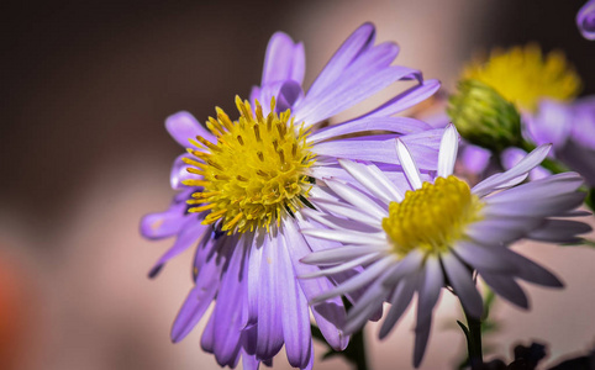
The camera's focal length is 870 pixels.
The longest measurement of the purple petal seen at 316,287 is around 1.1 centimeters.
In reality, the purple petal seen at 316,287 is 0.2 centimeters wide.
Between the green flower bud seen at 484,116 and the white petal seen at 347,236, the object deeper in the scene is the green flower bud.
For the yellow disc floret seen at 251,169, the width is 1.1 centimeters.
